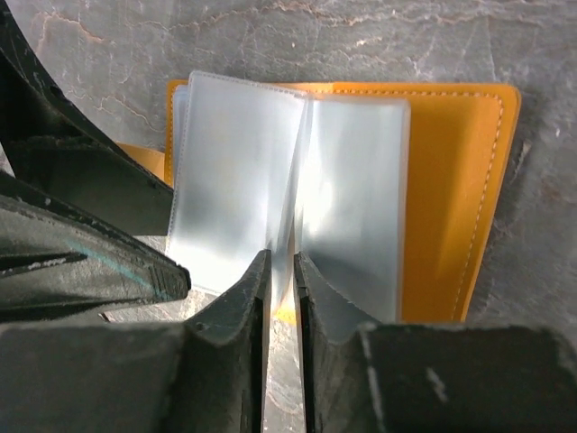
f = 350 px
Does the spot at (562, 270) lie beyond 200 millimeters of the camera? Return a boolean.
false
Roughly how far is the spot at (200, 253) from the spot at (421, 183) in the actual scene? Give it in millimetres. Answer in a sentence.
The vector from the spot at (200, 253) to the spot at (421, 183) has a length of 100 millimeters.
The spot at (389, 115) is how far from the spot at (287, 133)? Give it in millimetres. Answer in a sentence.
The estimated distance from the spot at (389, 115) to the spot at (287, 133) is 39 millimeters.
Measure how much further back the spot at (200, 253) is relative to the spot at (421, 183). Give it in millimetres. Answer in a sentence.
From the viewpoint, the spot at (200, 253) is farther than the spot at (421, 183) by approximately 49 millimeters.
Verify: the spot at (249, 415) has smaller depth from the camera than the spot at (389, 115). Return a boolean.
true
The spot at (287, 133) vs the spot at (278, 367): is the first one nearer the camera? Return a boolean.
true
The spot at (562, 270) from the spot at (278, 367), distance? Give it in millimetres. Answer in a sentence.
The spot at (278, 367) lies at a distance from the spot at (562, 270) of about 126 millimeters.
